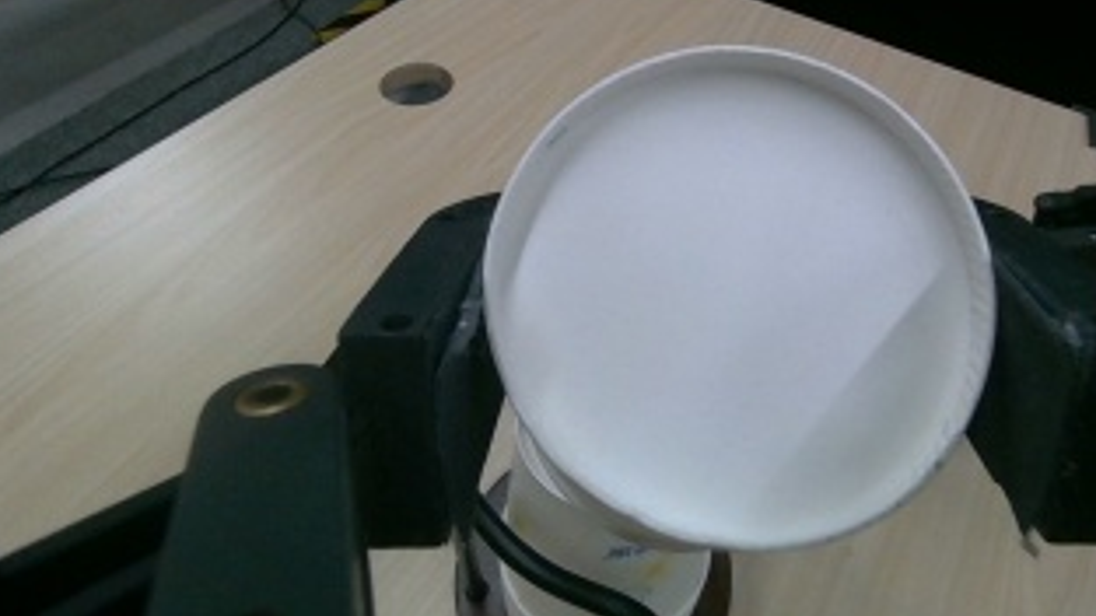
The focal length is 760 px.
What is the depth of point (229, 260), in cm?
39.9
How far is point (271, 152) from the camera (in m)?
0.459
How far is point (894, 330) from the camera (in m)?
0.080
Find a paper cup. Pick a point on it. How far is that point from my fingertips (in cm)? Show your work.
Where the fingertips would meet: pixel (709, 250), depth ≈ 11.4 cm
Paper cup: pixel (740, 292), depth ≈ 8.1 cm
Forward = object depth − fingertip depth = 8.1 − 11.4 = -3.3 cm
Right of the fingertips ≈ 0.1 cm
Down from the fingertips ≈ 0.2 cm
Straight-line distance = √(forward² + right² + down²) = √((-3.3)² + 0.1² + 0.2²) = 3.3 cm
